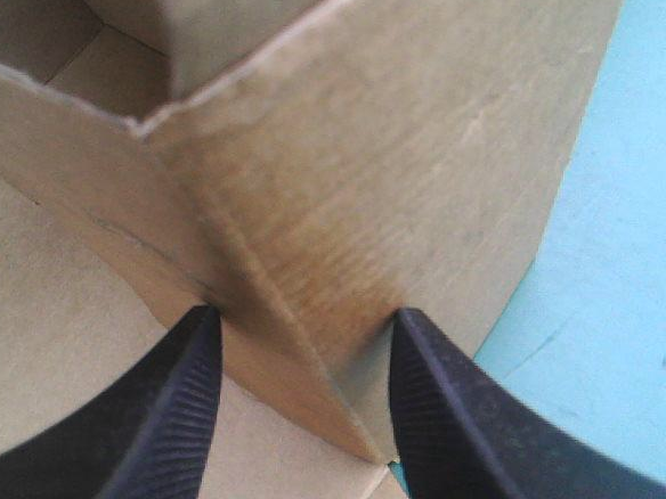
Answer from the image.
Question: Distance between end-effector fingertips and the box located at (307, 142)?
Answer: approximately 2.6 in

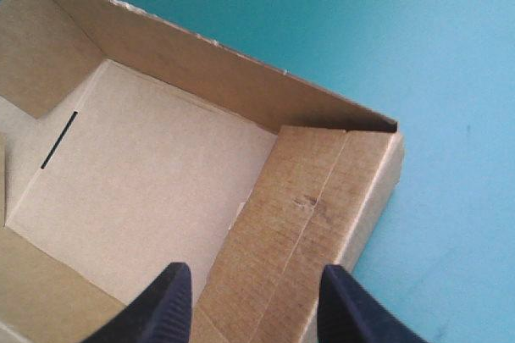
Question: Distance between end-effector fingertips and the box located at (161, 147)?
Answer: approximately 10.0 in

